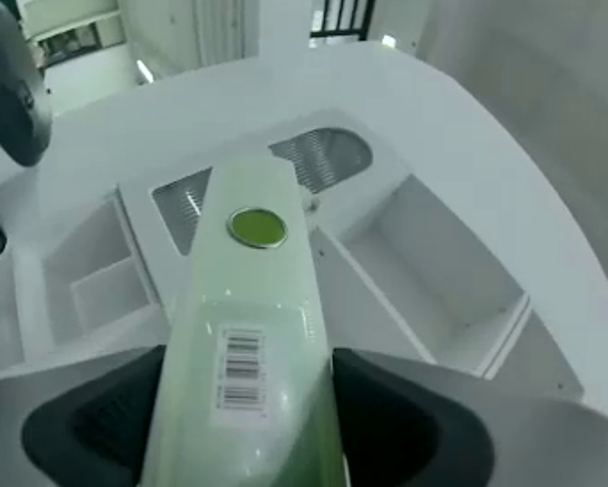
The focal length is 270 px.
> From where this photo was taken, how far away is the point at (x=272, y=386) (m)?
0.094m
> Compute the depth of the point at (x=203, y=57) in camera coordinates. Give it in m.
2.218m
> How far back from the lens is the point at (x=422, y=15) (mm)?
2768mm
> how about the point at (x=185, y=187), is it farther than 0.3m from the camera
yes
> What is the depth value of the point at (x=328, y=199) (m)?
0.543m
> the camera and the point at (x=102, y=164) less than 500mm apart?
no
